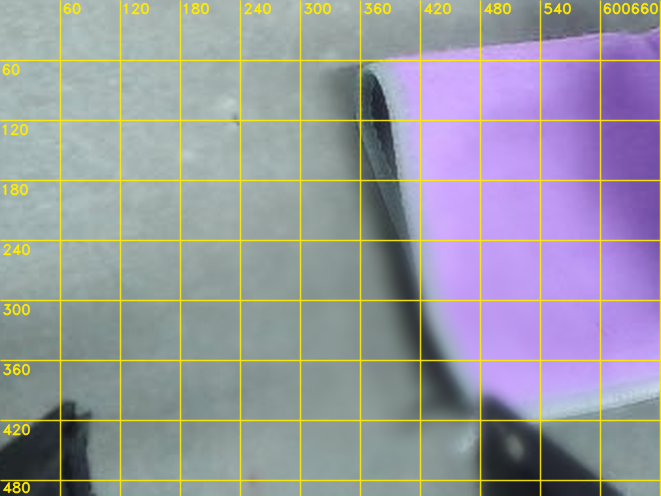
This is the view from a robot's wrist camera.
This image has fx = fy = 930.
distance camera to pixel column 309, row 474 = 27 centimetres
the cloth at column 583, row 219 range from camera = 32 centimetres
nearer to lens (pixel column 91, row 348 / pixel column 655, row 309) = pixel column 91, row 348
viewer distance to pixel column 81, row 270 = 27 centimetres
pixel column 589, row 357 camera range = 30 centimetres
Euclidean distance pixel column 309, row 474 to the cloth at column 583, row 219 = 13 centimetres
